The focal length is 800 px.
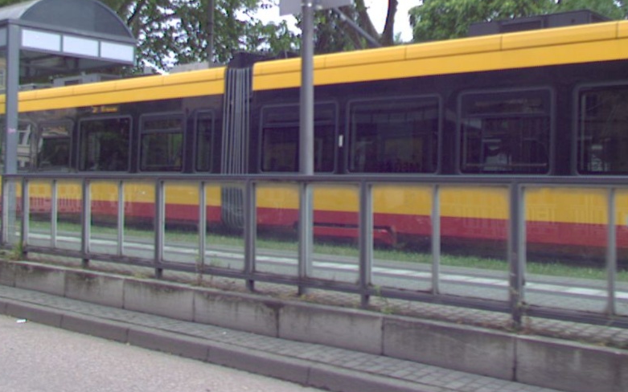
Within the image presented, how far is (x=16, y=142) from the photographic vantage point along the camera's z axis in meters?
9.41

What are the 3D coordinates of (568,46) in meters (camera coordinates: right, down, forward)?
(3.43, -1.97, 10.75)

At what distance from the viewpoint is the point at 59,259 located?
328 inches

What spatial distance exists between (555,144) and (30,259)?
324 inches

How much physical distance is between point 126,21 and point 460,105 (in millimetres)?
4910

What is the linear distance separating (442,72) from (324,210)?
124 inches

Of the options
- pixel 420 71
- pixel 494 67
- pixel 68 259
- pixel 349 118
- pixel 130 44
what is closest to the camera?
pixel 68 259

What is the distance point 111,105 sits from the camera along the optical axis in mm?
17651

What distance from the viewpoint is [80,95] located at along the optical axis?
60.6 ft

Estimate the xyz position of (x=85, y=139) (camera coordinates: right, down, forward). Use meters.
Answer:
(-5.27, -1.27, 18.43)

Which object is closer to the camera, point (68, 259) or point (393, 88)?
point (68, 259)

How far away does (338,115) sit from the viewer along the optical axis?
1631cm

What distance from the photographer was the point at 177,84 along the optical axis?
1618 cm

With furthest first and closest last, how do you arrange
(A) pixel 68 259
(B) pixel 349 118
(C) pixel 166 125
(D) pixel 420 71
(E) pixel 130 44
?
(C) pixel 166 125 > (B) pixel 349 118 > (D) pixel 420 71 > (E) pixel 130 44 > (A) pixel 68 259

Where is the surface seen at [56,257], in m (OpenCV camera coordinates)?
(-2.70, 0.62, 8.45)

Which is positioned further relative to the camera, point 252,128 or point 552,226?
point 252,128

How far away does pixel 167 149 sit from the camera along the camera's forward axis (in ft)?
66.5

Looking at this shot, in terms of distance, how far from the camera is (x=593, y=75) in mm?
10484

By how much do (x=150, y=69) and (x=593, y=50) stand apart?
10.4 m

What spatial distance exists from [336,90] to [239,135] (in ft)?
8.35

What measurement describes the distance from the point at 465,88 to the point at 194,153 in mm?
6061

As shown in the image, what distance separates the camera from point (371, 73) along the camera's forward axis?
1300 cm
